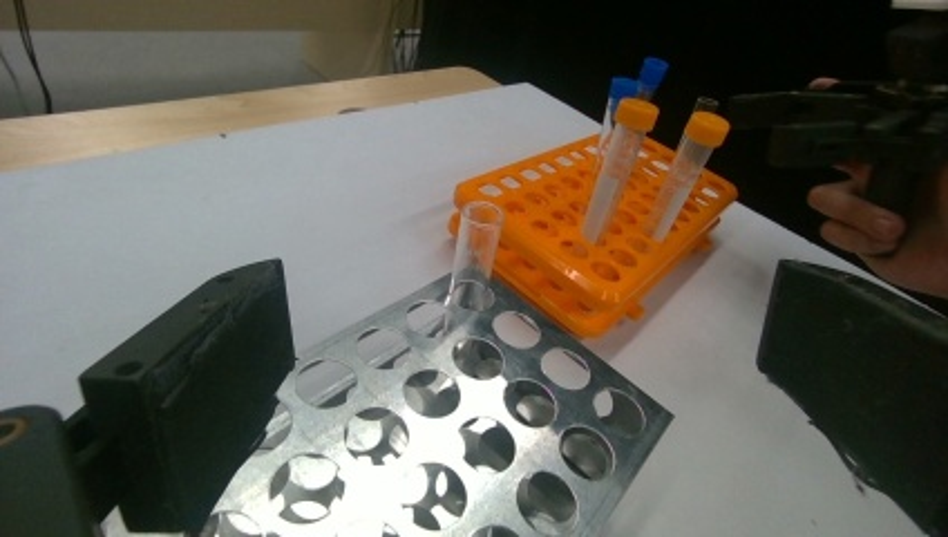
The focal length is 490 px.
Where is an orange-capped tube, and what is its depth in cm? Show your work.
Location: (636, 115)
Edges: (586, 240), (642, 101)
Span in pixels = √((642 − 586)² + (240 − 101)²) = 150 px
Physical span ≈ 8.3 cm
Distance = focal length × physical span ÷ span in pixels = 490 × 8.3 ÷ 150 = 27.1 cm
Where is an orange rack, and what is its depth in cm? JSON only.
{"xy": [584, 280], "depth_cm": 26.4}
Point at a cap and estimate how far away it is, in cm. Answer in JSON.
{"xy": [705, 128], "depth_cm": 26.1}
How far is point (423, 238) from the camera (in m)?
0.336
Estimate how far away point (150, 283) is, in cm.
25.1
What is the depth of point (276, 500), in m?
0.121
